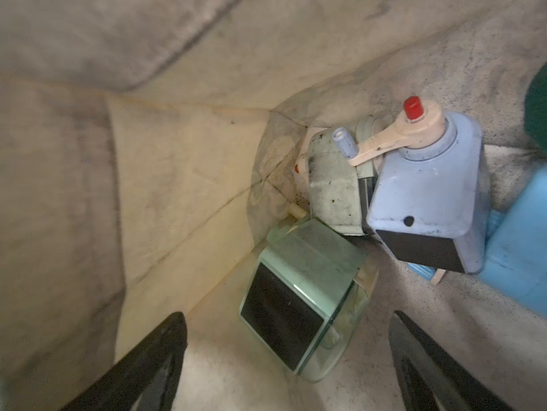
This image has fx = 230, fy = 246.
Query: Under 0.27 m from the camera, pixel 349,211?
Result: yes
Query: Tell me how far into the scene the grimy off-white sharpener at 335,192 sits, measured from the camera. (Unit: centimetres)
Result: 18.2
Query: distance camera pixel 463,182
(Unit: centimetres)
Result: 10.9
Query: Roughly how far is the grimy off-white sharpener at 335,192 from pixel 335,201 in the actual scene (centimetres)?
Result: 0.7
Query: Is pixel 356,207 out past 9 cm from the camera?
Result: yes
